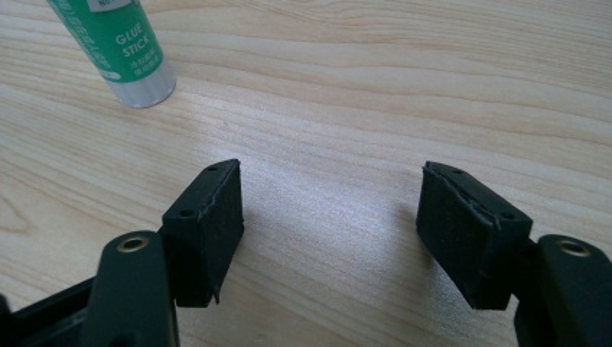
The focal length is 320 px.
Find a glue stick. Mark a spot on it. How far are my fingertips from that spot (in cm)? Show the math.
Where the fingertips would meet: at (330, 191), depth ≈ 11.2 cm
Glue stick: at (107, 25), depth ≈ 10.1 cm
Forward = object depth - fingertip depth = 10.1 - 11.2 = -1.1 cm
Right of the fingertips ≈ -7.3 cm
Down from the fingertips ≈ -5.4 cm
Total distance = √(forward² + right² + down²) = √((-1.1)² + (-7.3)² + (-5.4)²) = 9.1 cm
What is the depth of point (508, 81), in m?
0.14
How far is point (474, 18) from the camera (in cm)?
16.2
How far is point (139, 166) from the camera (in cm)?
11.7
